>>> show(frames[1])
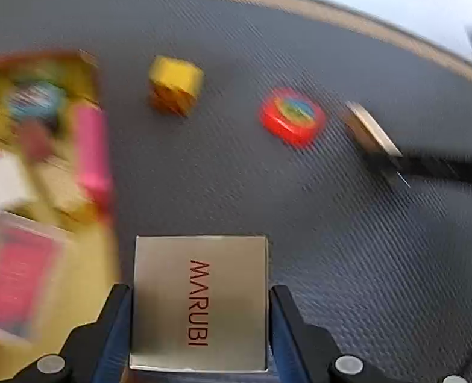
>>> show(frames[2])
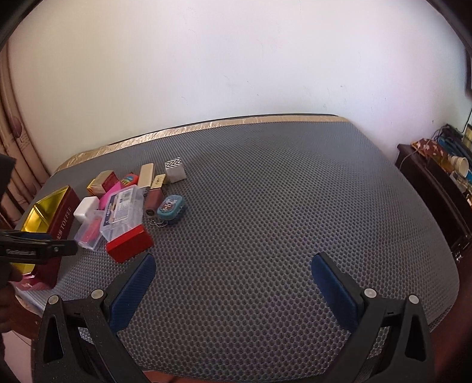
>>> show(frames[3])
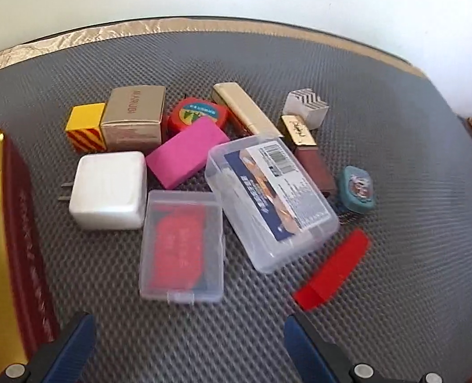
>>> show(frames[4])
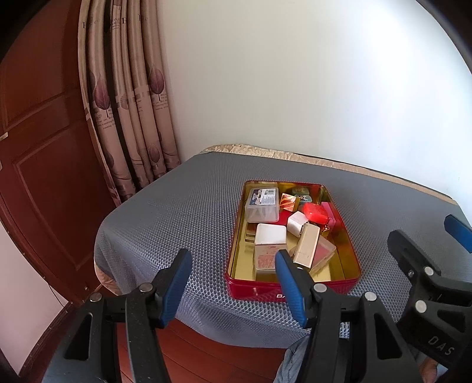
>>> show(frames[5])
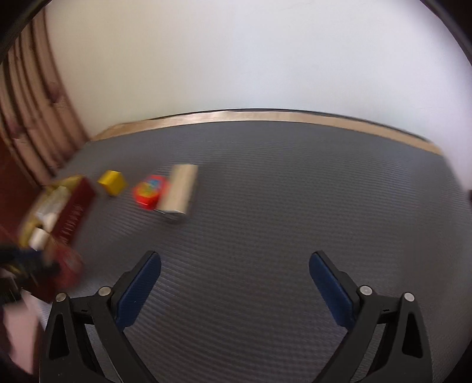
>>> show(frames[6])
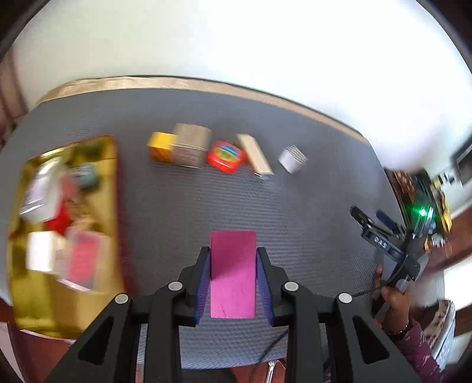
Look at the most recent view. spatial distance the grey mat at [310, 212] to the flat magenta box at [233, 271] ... 21.0 centimeters.
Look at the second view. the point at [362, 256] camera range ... 16.9 centimeters.
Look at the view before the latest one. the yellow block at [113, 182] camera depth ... 25.1 centimeters.
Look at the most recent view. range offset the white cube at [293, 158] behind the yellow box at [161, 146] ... 5.8 centimeters.
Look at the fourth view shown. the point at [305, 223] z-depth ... 28.9 centimeters.
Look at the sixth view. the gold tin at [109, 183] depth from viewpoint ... 20.5 centimeters.
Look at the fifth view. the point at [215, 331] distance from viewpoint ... 12.2 centimeters.
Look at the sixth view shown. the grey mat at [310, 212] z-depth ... 27.2 centimeters.
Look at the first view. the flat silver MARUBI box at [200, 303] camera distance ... 10.9 centimeters.
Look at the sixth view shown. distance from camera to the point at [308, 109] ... 46.9 centimeters.
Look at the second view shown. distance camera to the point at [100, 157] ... 49.0 centimeters.
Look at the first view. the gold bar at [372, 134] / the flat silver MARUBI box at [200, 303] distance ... 24.3 centimeters.
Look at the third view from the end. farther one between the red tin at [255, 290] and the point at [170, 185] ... The point at [170, 185].
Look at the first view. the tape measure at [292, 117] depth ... 29.7 centimeters.
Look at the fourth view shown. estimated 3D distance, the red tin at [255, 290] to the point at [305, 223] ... 15.1 centimeters.
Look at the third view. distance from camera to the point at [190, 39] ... 33.8 centimeters.
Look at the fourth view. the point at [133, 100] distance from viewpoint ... 62.5 centimeters.
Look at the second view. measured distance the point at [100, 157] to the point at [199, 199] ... 47.2 centimeters.
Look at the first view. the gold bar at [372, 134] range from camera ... 29.8 centimeters.
